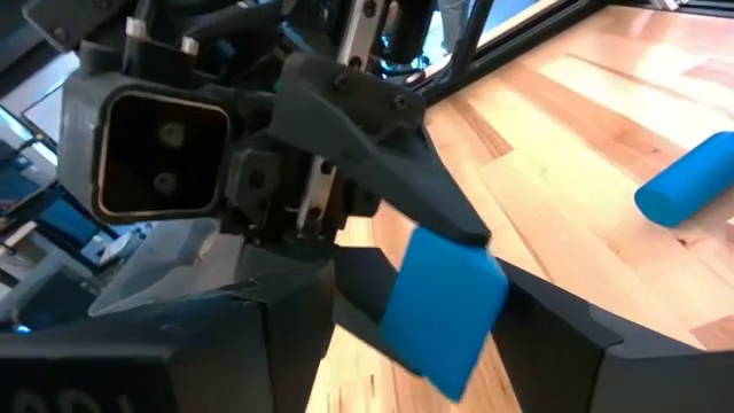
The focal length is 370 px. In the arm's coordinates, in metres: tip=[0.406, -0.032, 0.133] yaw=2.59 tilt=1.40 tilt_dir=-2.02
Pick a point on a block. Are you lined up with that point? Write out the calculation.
Block: pixel (442, 299)
Where the gripper would land, going straight down: (405, 275)
Error right in the picture ~ 0.008 m
Error up in the picture ~ -0.014 m
Picture right, in the arm's axes = (cos(yaw), sin(yaw)) = (cos(2.59), sin(2.59)) = (-0.852, 0.524)
Picture up, in the arm's axes = (-sin(yaw), cos(yaw)) = (-0.524, -0.852)
Move = error right * picture right + error up * picture up = 0.008 * (-0.852, 0.524) + (-0.014) * (-0.524, -0.852) = (0.001, 0.016) m
Goal = tip + move = (0.406, -0.032) + (0.001, 0.016) = (0.407, -0.016) m
Length of the move = sqrt(0.001**2 + 0.016**2) = 0.016 m
Lined up (within 0.02 m)? 0.016 < 0.02, so yes
